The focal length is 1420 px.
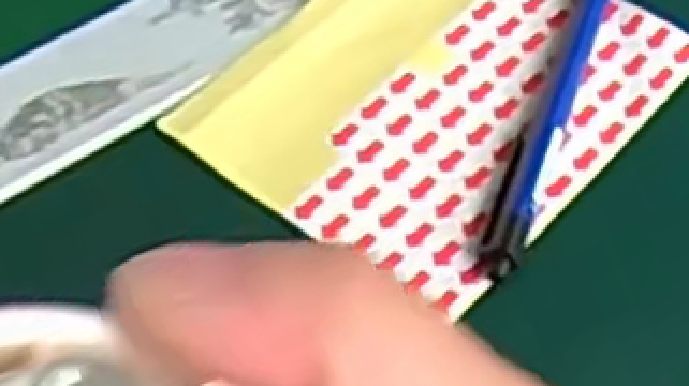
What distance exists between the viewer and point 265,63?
1.320 ft

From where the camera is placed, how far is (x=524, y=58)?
401 millimetres

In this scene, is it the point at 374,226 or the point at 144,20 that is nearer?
the point at 374,226

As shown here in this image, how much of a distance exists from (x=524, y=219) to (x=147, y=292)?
0.690 feet

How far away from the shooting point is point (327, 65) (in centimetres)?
40.1

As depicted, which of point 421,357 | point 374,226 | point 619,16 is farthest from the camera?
point 619,16

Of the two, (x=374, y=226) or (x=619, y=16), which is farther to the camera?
(x=619, y=16)

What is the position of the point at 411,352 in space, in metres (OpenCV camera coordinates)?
(0.008, 0.019, 0.166)

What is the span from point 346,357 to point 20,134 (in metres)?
0.247

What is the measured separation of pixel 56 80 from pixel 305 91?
67 millimetres

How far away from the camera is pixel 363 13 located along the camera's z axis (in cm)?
41.2

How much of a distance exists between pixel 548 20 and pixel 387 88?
0.174 ft

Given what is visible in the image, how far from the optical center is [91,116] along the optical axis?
394 mm

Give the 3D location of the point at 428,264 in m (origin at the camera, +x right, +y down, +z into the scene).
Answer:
(0.021, 0.018, 0.361)

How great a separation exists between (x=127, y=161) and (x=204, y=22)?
5.1cm

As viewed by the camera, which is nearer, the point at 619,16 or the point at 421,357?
the point at 421,357

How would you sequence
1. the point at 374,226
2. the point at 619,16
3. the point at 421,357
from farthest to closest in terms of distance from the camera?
1. the point at 619,16
2. the point at 374,226
3. the point at 421,357

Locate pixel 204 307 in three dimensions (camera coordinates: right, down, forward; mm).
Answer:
(-15, 13, 161)

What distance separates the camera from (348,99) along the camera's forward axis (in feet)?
1.294

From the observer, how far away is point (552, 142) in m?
0.375

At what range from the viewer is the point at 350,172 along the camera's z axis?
1.245 feet

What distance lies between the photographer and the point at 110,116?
15.49 inches
